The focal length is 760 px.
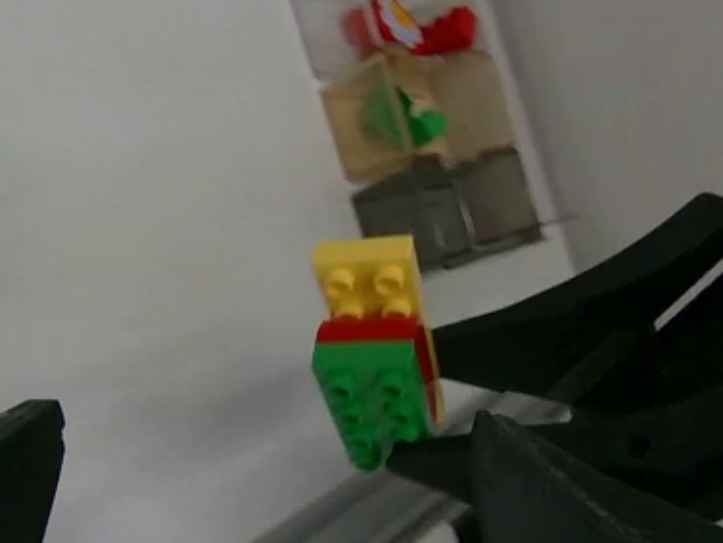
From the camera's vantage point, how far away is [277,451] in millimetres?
457

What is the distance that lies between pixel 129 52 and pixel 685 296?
0.34 m

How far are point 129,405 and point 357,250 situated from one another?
0.21 meters

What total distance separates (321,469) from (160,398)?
0.426ft

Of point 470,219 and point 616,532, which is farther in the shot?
point 470,219

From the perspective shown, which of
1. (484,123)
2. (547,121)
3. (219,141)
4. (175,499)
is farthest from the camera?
(547,121)

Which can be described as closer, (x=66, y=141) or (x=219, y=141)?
(x=66, y=141)

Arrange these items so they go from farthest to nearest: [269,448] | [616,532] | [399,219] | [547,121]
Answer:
[547,121] → [399,219] → [269,448] → [616,532]

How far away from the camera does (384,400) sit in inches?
9.42

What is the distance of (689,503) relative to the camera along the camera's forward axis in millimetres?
217

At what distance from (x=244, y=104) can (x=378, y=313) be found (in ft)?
1.01

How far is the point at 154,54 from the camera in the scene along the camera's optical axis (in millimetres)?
463

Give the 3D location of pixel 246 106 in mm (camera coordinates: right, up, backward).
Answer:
(-78, 111, -514)

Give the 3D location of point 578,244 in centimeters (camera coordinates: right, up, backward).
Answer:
(24.1, 2.8, -87.5)

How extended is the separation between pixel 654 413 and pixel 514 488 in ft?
0.39

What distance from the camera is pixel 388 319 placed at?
0.789 ft

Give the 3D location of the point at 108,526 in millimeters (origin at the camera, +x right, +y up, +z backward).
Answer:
(-127, -128, -360)

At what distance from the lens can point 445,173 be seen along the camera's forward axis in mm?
627

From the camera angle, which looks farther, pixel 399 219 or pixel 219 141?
pixel 399 219

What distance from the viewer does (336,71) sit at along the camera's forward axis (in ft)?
1.93

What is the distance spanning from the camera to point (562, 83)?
2.801 feet

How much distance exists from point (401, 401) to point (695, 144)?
653mm

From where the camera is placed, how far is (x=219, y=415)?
43.0cm
